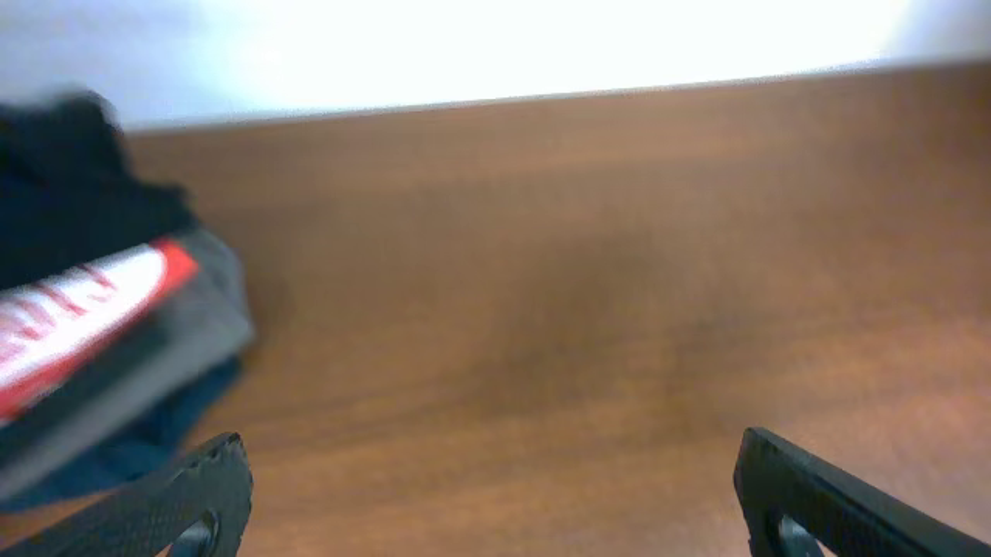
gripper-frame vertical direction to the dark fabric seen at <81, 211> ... Down
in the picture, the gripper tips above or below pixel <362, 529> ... Above
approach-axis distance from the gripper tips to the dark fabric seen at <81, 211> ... 232 millimetres
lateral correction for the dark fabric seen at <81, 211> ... Left
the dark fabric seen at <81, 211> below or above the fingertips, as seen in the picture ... Above
